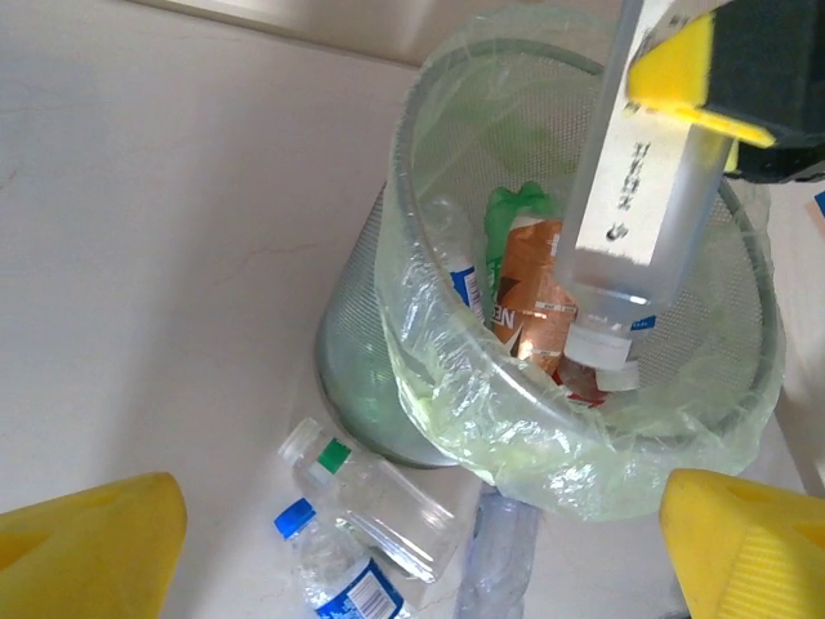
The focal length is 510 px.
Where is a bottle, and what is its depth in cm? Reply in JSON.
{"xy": [342, 579], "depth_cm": 37.3}
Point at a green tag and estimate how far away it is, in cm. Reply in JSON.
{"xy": [333, 457], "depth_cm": 41.4}
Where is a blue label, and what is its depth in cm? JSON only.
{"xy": [370, 596], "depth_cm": 37.1}
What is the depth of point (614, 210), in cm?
22.8
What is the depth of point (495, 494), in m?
0.47
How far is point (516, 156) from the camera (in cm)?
39.5
